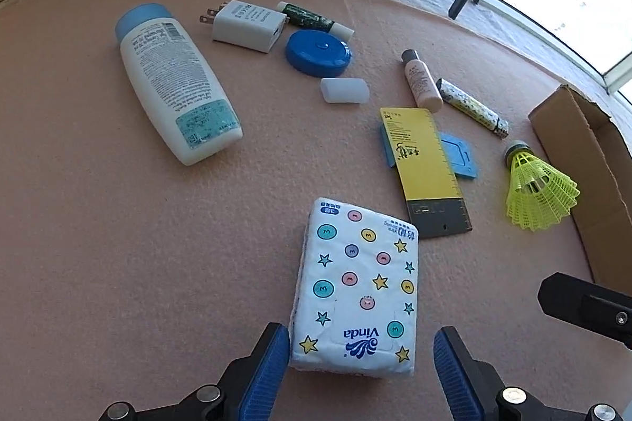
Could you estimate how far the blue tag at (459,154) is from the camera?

Around 0.233m

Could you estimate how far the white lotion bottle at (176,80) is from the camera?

Around 0.136m

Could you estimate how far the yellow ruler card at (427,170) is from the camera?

Around 0.208m

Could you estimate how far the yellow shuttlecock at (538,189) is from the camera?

Around 0.214m

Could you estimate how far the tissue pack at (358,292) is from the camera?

Around 0.132m

